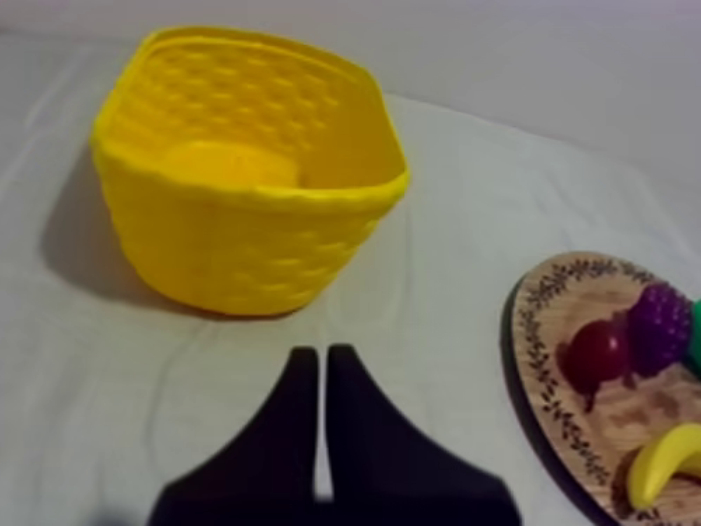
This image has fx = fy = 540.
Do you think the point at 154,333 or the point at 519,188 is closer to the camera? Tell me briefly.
The closer one is the point at 154,333.

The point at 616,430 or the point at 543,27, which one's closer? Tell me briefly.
The point at 616,430 is the nearer one.

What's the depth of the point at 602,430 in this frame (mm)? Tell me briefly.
Roughly 364 mm.

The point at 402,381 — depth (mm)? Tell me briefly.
Approximately 357 mm.

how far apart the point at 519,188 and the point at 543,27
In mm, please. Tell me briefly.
Approximately 237 mm.

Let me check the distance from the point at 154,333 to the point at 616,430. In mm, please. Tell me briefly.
The distance is about 345 mm.

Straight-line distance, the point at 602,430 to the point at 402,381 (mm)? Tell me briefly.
roughly 164 mm

